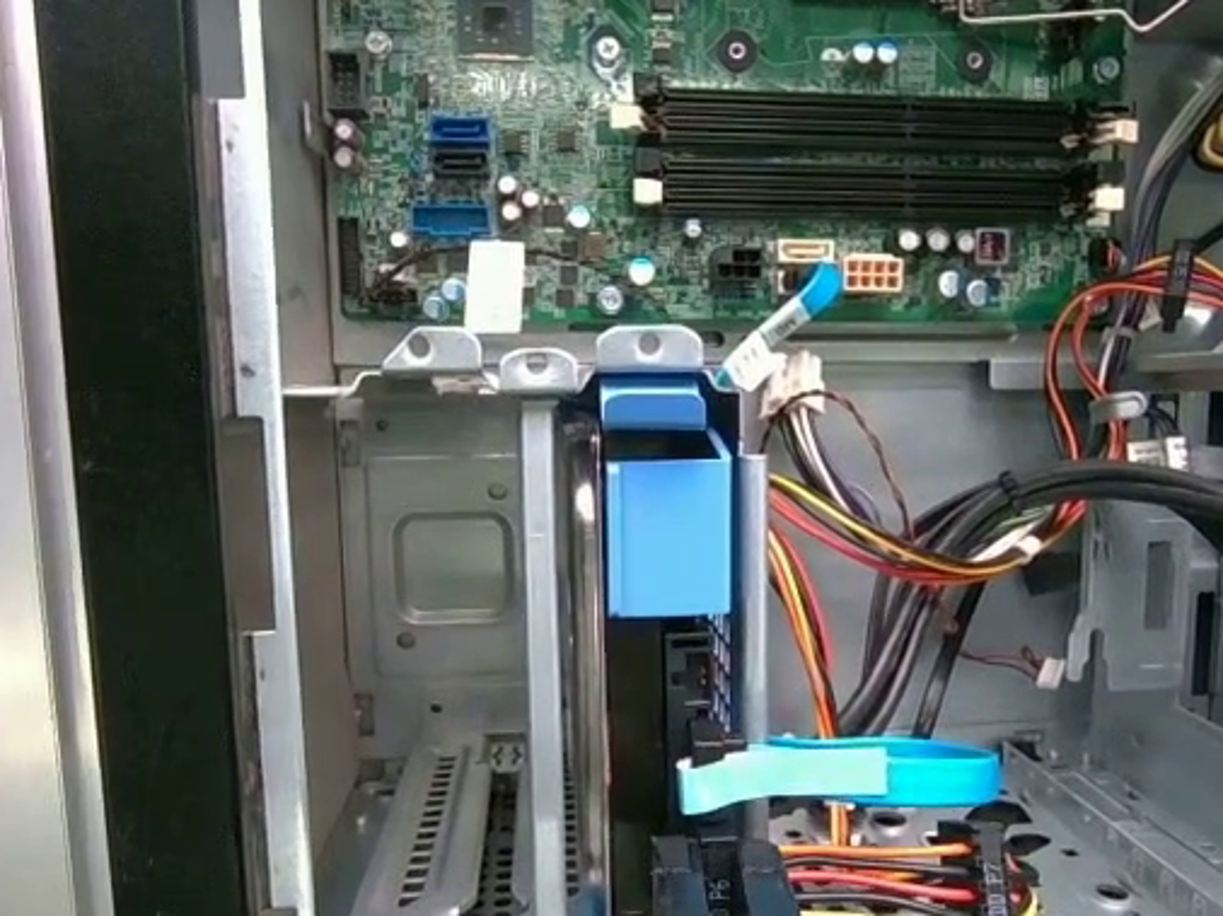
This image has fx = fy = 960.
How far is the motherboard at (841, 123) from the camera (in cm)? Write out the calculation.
Actual size: about 23.7 cm
Edge pixels: (327, 123), (1120, 123)
Apparent size = 1120 - 327 = 793 px
Depth = focal length * actual size / apparent size = 960 * 23.7 / 793 = 28.7 cm
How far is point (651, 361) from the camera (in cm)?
15.3
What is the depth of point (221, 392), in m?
0.136
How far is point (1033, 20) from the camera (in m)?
0.292
